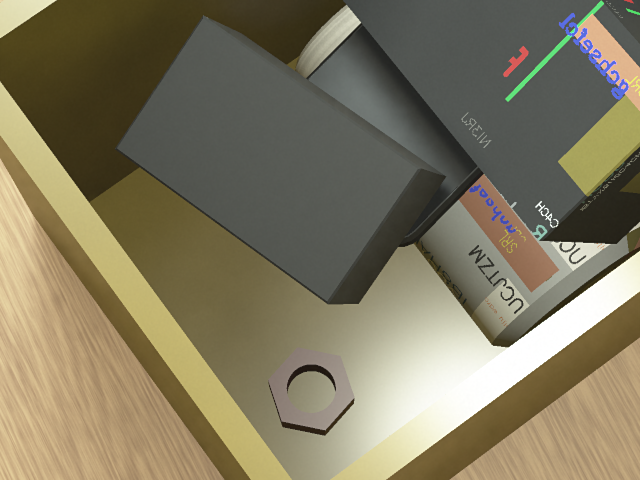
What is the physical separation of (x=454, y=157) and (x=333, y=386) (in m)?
0.16

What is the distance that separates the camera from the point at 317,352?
2.617 ft

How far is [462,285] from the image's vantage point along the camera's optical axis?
30.22 inches

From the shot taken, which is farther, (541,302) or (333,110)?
(541,302)

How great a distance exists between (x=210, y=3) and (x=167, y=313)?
16.5 cm

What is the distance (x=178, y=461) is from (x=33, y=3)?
25.4 centimetres

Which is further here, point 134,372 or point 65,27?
point 134,372

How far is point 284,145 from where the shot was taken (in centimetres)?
64.7

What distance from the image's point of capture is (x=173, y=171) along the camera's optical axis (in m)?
0.66

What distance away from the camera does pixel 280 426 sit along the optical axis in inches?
31.78

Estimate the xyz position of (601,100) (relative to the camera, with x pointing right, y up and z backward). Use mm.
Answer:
(94, 46, -631)

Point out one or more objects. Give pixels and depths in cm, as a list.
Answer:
- nut (315, 364): 79.6 cm

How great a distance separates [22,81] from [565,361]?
0.21 meters

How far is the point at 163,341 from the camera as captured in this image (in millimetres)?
595

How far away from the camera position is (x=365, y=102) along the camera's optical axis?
0.70 meters

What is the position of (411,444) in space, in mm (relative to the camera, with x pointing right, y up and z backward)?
(28, -63, -588)

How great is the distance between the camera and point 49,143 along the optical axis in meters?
0.73
